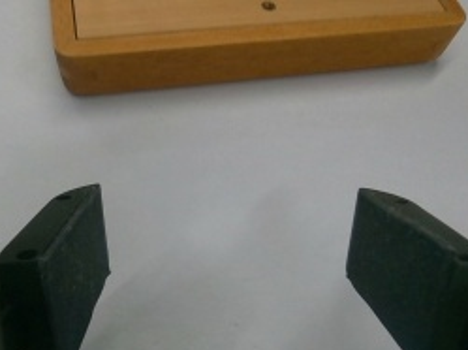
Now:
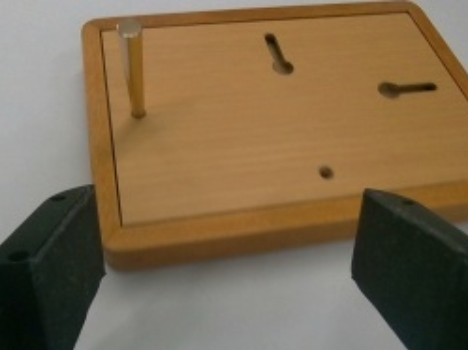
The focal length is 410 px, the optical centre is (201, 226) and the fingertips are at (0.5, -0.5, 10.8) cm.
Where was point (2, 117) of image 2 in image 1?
out of view
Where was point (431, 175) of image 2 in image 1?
[365, 10]
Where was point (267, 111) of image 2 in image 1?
out of view
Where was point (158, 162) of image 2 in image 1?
out of view
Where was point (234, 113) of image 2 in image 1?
out of view
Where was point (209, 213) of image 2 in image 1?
[158, 32]
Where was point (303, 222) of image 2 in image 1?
[244, 40]
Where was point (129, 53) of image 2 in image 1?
out of view
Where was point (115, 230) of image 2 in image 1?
[71, 41]
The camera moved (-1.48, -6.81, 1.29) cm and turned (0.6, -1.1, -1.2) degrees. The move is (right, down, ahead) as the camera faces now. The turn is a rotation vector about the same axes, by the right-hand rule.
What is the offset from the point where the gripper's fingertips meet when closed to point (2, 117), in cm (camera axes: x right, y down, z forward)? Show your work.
Same point in image 1: out of view, so can't triangulate
Depth ≈ 18.3 cm
Right of the camera = (x − centre x) × depth / focal length = (2 − 201) × 18.3 / 410 = -8.9 cm
Down from the camera = (y − centre y) × depth / focal length = (117 − 226) × 18.3 / 410 = -4.9 cm
Offset = (right, down, depth) − fingertips = (-8.9, -4.9, 18.3) − (0.5, -0.5, 10.8) = (-9.4, -4.4, 7.5) cm
Between the fingers? no
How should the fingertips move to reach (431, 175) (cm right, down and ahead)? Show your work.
Same point in image 1: (365, 10)
Lens distortion: small
Corrected for the turn = (365, 10) rotated by (-0.6, 1.1, 1.2) degrees = (378, 17)
Disparity in y = 17 − 175 = -158 px
Pixels from centre = 17 − 226 = -209 px
Depth = (focal length × move down − pixels from centre × move ahead) / disparity = (410 × (-6.81) − (-209) × 1.29) / (-158) = (-2792.1 − (-269.61)) / (-158) = -2522.49 / (-158) = 16.0 cm
Right of the camera = (x − centre x) × depth / focal length = (431 − 201) × 16.0 / 410 = 9.0 cm
Down from the camera = (y − centre y) × depth / focal length = (175 − 226) × 16.0 / 410 = -2.0 cm
Offset = (right, down, depth) − fingertips = (9.0, -2.0, 16.0) − (0.5, -0.5, 10.8) = (8.5, -1.5, 5.2) cm
Between the fingers? no
